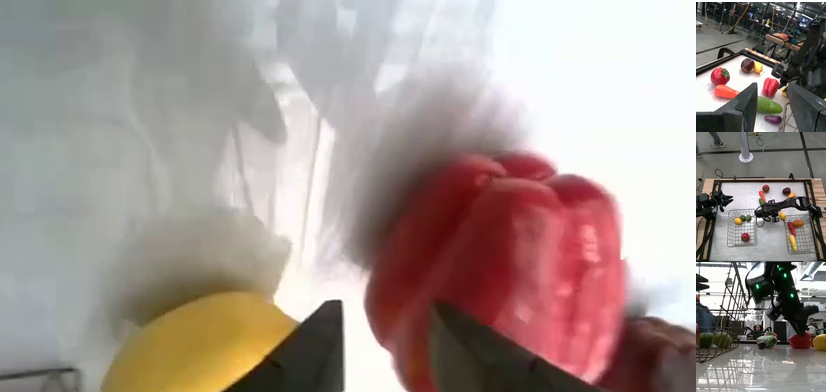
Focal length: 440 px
I can touch the red pepper at pixel (503, 271) with my fingertips by moving 3.5 cm right, 0.6 cm up and 1.7 cm forward.
